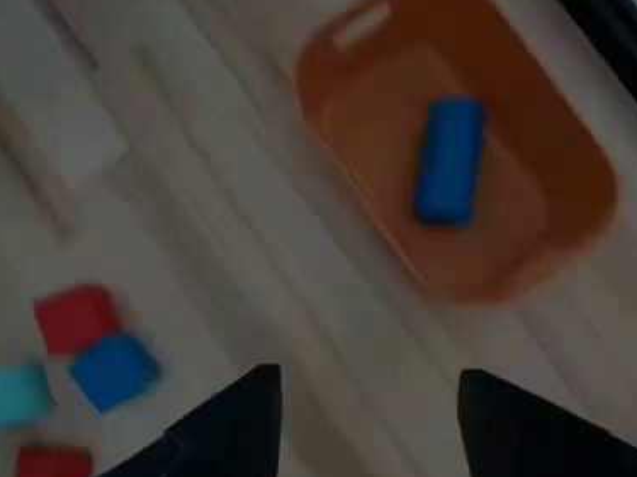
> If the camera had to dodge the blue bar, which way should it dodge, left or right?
left
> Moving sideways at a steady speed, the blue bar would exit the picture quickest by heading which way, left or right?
right
